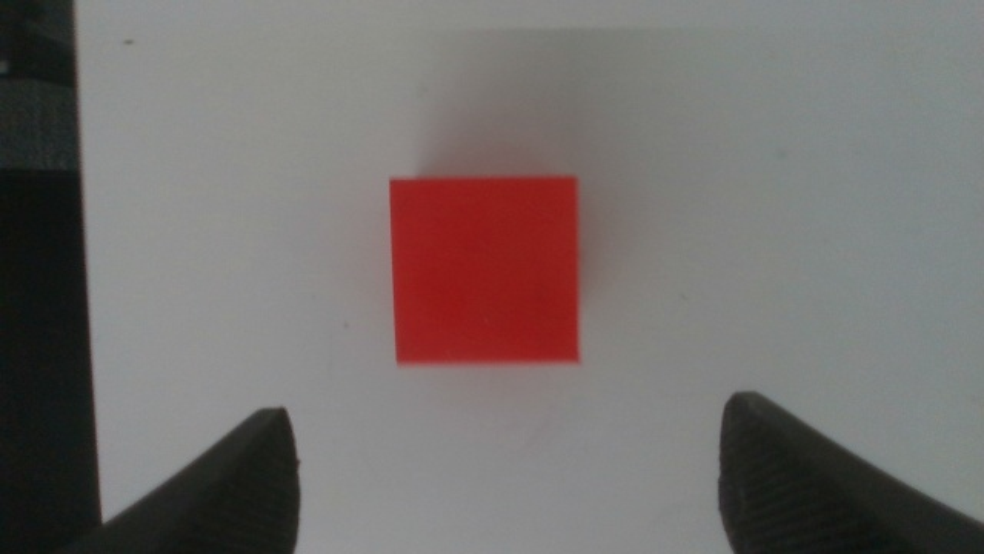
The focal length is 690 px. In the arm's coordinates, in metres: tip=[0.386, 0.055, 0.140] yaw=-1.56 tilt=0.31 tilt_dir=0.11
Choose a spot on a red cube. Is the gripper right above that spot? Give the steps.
Red cube: pixel (486, 270)
Going straight down, the gripper lands at: (520, 374)
Offset right in the picture ≈ -0.008 m
Offset up in the picture ≈ 0.027 m
Picture right, in the arm's axes = (cos(yaw), sin(yaw)) = (cos(-1.56), sin(-1.56)) = (0.011, -1.000)
Picture up, in the arm's axes = (-sin(yaw), cos(yaw)) = (1.000, 0.011)
Move = offset right × picture right + offset up × picture up = -0.008 × (0.011, -1.000) + 0.027 × (1.000, 0.011) = (0.027, 0.008) m
Goal = tip + move = (0.386, 0.055) + (0.027, 0.008) = (0.413, 0.063) m
Distance to move = √(0.027² + 0.008²) = 0.028 m
Lined up (within 0.02 m)? 0.028 ≥ 0.02, so no
